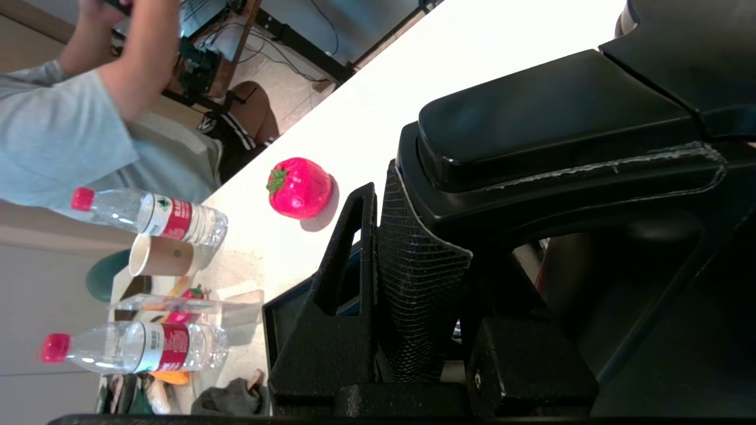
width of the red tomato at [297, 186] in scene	7.9 centimeters
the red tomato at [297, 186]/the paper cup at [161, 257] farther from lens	The paper cup
